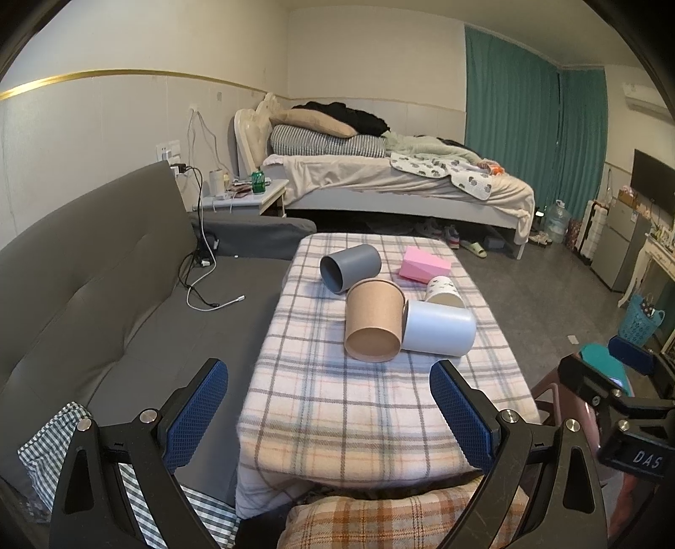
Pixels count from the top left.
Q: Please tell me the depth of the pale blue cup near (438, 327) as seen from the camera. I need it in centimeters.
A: The distance from the camera to the pale blue cup near (438, 327) is 31.8 cm.
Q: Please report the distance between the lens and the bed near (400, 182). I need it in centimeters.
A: The bed near (400, 182) sits 151.3 cm from the camera.
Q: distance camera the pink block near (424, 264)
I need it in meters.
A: The pink block near (424, 264) appears at a camera distance of 0.474 m.
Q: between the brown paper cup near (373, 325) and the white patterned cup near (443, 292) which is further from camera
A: From the camera's viewpoint, the farther of the brown paper cup near (373, 325) and the white patterned cup near (443, 292) is the white patterned cup.
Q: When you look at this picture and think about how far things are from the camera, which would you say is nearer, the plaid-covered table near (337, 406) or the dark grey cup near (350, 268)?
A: Between the dark grey cup near (350, 268) and the plaid-covered table near (337, 406), the nearer to the camera turns out to be the plaid-covered table.
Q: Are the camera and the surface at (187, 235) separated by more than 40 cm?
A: yes
